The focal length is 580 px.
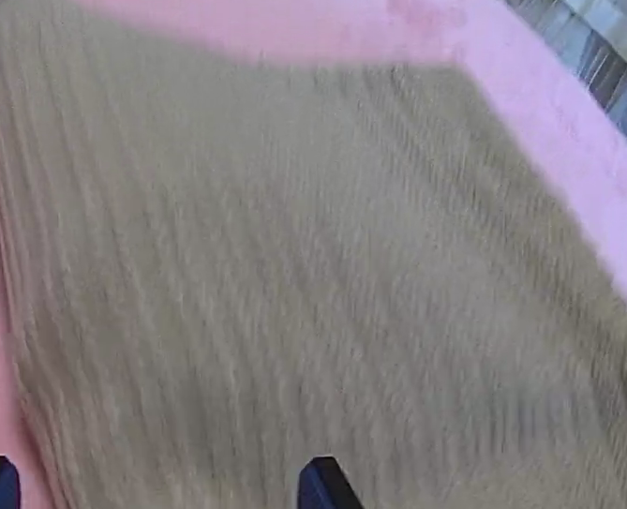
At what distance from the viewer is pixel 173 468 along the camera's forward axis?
145 mm

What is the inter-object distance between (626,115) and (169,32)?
0.981 meters

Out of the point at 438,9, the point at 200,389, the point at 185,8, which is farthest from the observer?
the point at 438,9

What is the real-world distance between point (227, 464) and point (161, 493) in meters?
0.020

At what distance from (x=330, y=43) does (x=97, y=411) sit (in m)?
0.342

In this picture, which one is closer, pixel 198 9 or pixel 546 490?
pixel 546 490

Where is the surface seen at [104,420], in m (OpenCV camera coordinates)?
(-0.057, 0.046, 0.147)

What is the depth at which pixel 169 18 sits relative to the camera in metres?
0.363

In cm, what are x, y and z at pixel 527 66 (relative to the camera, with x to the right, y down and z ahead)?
(22.7, -19.2, 54.4)

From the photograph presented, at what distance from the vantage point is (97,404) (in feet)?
0.487

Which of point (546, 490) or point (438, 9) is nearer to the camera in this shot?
point (546, 490)

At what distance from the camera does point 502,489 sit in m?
0.182

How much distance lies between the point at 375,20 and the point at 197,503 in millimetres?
439

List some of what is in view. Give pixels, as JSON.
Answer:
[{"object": "folded beige knitted sweater", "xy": [249, 289]}]

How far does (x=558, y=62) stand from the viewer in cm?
60.6

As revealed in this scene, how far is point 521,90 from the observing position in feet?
1.627

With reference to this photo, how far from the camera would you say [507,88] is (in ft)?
1.587

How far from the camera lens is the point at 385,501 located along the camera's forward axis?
161mm
